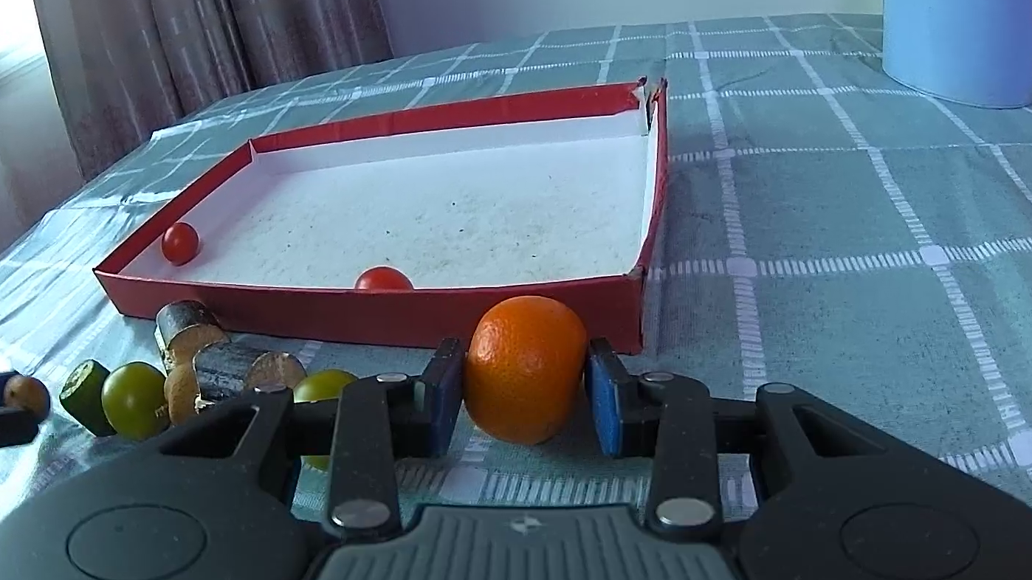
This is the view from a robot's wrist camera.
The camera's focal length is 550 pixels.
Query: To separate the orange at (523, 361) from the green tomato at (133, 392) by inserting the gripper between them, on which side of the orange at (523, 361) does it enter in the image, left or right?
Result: Left
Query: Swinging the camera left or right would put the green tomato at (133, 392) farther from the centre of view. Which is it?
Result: Right
